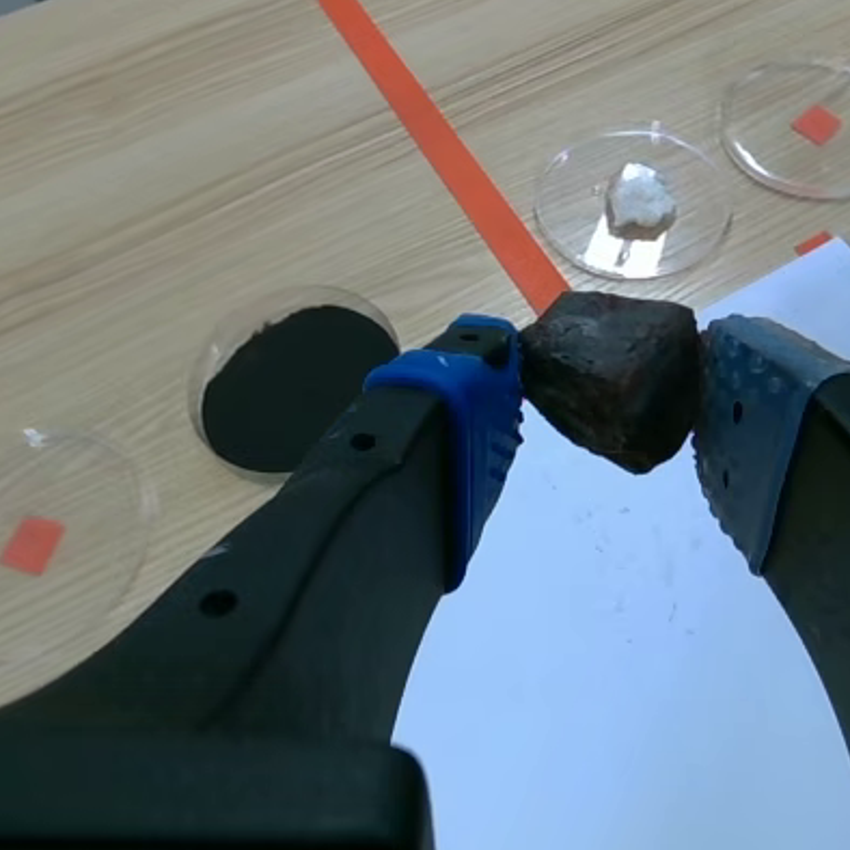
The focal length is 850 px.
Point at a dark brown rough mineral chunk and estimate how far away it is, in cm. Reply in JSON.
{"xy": [609, 363], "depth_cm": 13.0}
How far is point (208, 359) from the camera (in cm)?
36.3
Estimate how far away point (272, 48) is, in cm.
46.7
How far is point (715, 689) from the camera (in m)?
0.29
